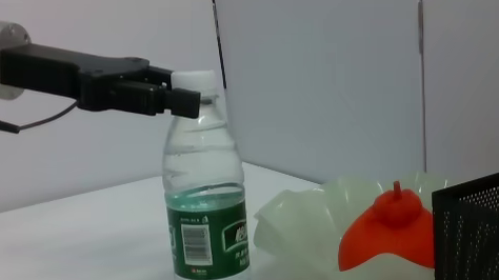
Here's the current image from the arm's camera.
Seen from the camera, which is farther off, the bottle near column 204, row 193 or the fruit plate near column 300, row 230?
fruit plate
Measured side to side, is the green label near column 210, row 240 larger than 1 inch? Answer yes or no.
Yes
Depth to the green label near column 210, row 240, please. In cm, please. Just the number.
46.8
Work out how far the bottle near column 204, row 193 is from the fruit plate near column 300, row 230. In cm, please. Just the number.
12.8
